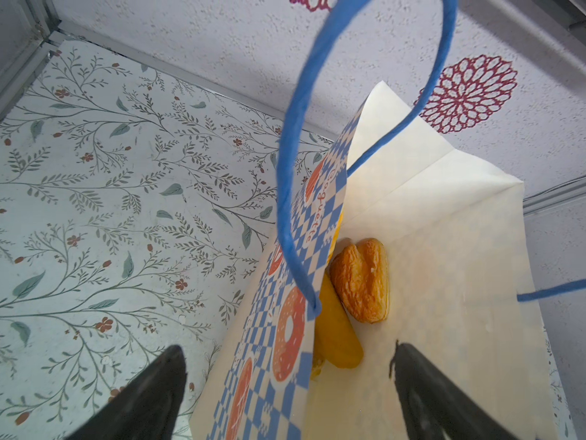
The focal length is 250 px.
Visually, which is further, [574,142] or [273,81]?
[574,142]

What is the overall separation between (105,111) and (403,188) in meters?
0.44

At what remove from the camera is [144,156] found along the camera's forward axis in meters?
0.38

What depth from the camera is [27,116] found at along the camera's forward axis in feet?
1.10

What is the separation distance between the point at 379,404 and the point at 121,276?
0.33 meters

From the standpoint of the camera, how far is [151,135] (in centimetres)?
39.3

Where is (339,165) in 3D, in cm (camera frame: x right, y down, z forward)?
(2.9, -3.3, 15.9)

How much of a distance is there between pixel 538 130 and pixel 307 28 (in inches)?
20.97

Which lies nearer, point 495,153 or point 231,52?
point 231,52

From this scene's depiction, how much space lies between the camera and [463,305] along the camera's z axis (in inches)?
8.19

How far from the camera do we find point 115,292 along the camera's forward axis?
1.009 ft

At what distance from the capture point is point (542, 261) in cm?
69.1

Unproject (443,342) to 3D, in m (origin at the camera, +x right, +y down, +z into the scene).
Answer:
(0.130, 0.099, 0.213)

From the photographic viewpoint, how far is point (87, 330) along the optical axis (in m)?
0.28

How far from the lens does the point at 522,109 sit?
0.49 meters

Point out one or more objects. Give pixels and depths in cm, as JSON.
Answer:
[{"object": "plain yellow roll", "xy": [337, 334], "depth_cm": 30.5}, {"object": "flaky brown heart-shaped pastry", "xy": [362, 279], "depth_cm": 31.9}]

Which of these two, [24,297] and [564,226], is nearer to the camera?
[24,297]

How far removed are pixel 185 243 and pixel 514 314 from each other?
362 millimetres
